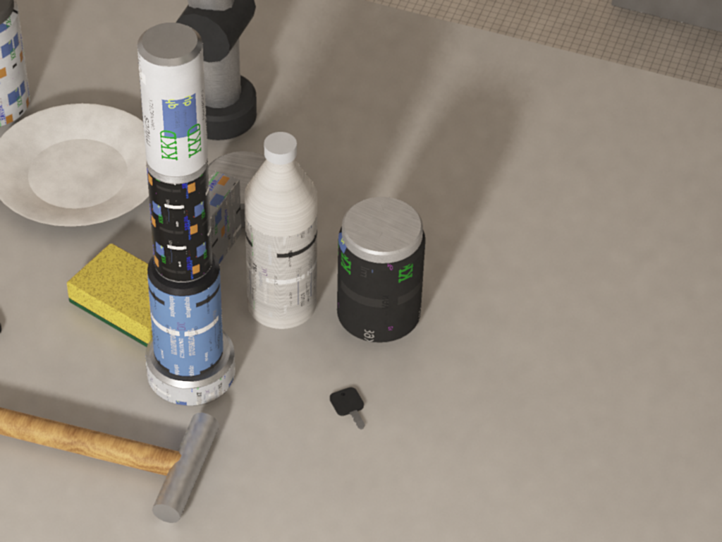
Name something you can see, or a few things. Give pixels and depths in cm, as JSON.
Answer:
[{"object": "bottle", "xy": [281, 238], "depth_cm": 190.0}]

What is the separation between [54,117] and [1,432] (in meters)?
0.428

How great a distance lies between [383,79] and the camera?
224.8 centimetres

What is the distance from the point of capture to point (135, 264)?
2.011 meters

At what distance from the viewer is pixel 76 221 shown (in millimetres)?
2066

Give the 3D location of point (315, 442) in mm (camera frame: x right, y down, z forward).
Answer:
(-43, 162, 1900)

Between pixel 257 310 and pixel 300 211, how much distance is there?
0.147 metres

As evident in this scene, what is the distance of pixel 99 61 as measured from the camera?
2.258 meters

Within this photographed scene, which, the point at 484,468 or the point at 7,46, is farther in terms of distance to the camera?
the point at 7,46

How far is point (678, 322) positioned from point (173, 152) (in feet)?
1.937

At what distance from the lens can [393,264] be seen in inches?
74.92

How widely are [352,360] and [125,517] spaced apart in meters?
0.280

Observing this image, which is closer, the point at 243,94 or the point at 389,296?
the point at 389,296

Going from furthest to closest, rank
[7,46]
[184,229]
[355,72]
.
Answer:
[355,72] → [7,46] → [184,229]

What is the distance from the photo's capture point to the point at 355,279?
1923 mm

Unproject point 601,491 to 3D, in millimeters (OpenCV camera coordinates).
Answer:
(223, 204, 1869)

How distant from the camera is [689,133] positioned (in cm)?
220.0

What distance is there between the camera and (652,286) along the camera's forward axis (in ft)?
6.711
